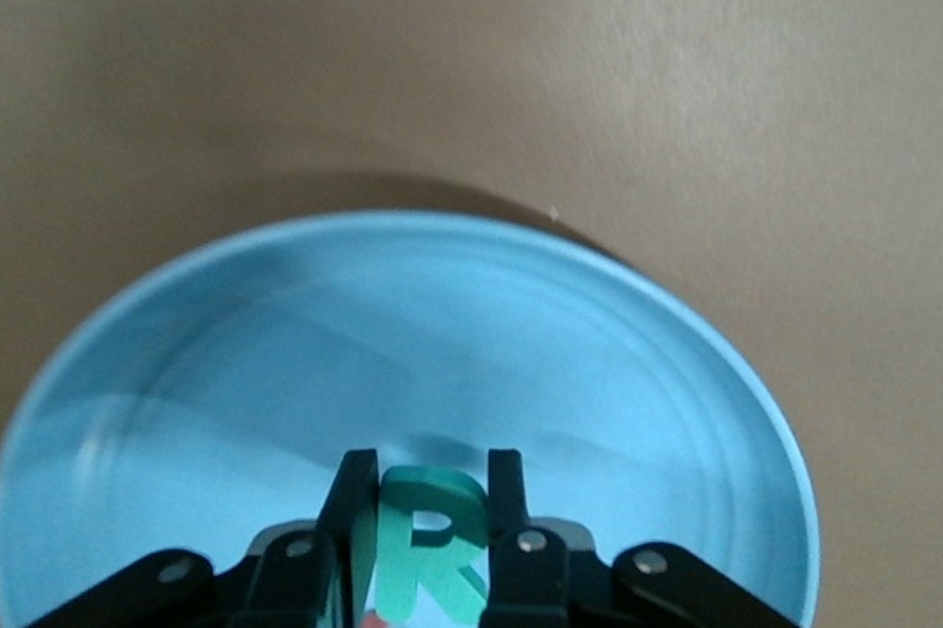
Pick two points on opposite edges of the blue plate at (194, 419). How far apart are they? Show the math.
Physical span: about 17.1 cm
Edges: (12, 424), (783, 417)
Apparent span = sqrt((783 - 12)^2 + (424 - 417)^2) = 771 px
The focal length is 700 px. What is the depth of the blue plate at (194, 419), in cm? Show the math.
Depth = focal length * physical span / apparent span = 700 * 17.1 / 771 = 15.5 cm
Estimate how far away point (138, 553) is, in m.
0.180
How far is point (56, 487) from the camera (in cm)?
16.4
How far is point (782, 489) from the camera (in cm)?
16.6
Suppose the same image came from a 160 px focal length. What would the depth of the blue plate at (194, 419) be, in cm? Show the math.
Depth = focal length * physical span / apparent span = 160 * 17.1 / 771 = 3.5 cm
